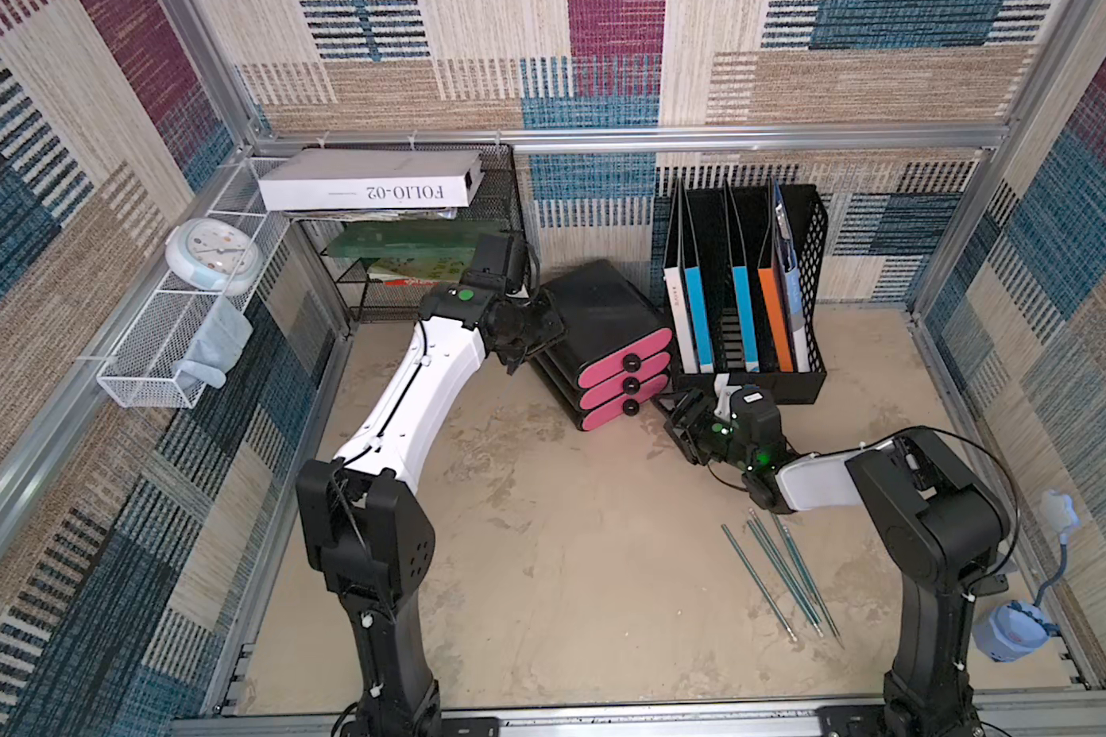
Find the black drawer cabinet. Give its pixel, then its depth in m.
(604, 343), 0.946 m
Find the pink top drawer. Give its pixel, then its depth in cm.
(625, 360), 94.7 cm
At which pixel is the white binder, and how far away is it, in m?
(678, 299), 0.904 m
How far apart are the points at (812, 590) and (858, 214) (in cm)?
67.1
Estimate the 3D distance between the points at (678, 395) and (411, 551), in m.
0.506
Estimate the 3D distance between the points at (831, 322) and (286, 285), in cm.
104.7
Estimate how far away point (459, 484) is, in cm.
99.6
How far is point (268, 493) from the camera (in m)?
1.004
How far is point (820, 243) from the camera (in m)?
1.024
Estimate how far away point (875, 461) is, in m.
0.572
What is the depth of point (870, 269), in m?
1.207
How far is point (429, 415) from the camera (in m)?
0.549
